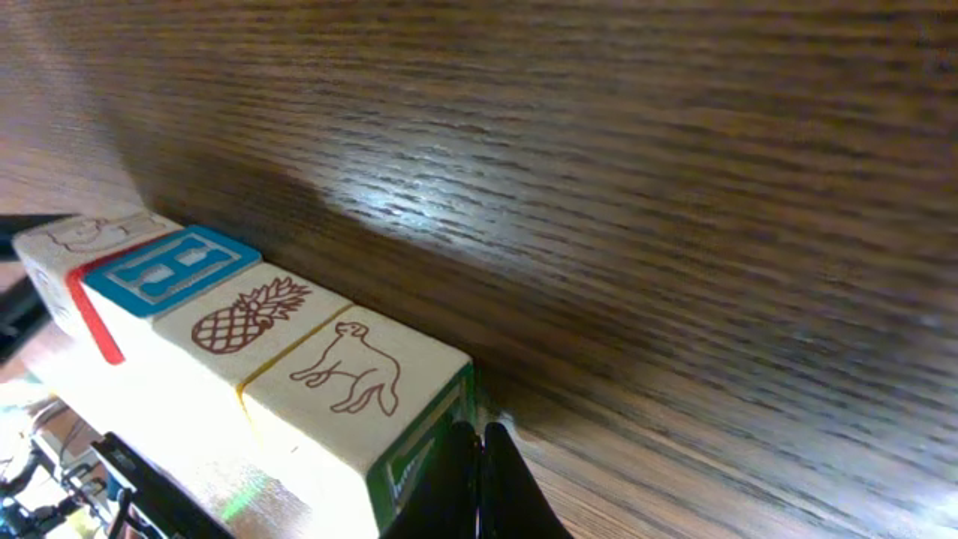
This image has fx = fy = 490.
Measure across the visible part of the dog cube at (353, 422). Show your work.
Real size: about 4.0 cm
Opposite edges: (284, 484), (442, 344)
Size in the image = sqrt((442 - 284)^2 + (484 - 344)^2) = 211 px
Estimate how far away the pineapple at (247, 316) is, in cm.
9.8
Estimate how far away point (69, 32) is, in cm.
12.2
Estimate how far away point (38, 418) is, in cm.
182.9
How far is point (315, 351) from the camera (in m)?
0.091
